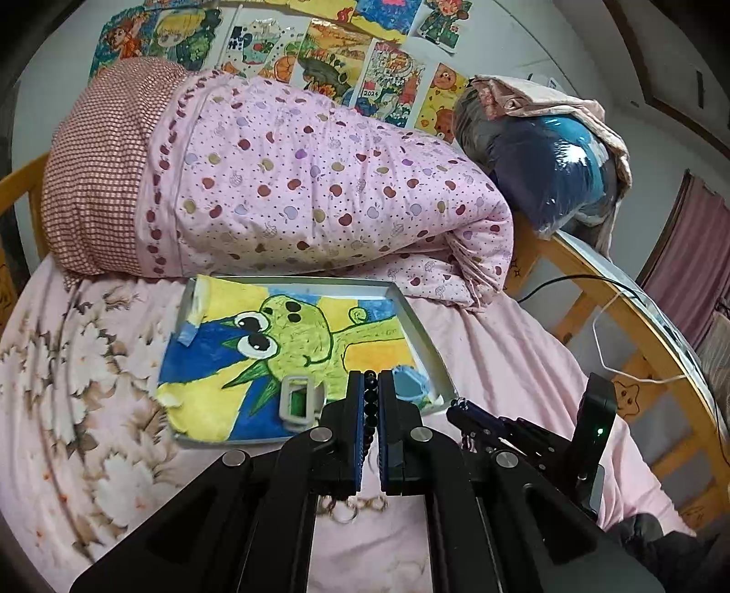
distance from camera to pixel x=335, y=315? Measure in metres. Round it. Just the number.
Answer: 0.44
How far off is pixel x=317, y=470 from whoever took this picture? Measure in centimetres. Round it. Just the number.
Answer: 7
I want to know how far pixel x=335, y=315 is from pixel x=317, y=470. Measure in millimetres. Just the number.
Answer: 380
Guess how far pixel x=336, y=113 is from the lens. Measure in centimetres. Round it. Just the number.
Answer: 43
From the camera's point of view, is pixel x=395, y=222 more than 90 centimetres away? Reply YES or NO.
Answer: NO
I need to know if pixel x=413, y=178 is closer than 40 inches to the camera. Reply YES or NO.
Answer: YES
